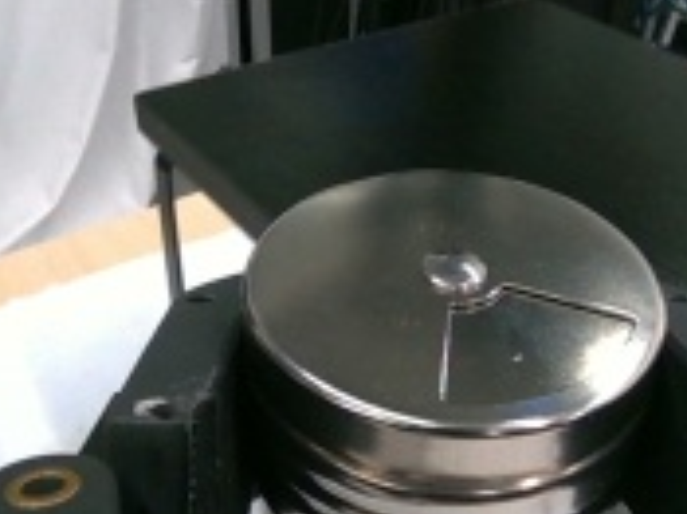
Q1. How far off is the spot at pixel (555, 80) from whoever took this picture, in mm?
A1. Looks like 327 mm.

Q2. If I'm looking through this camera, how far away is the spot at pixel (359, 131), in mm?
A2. The spot at pixel (359, 131) sits about 290 mm away.

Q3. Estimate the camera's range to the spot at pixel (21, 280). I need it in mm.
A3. Approximately 598 mm.

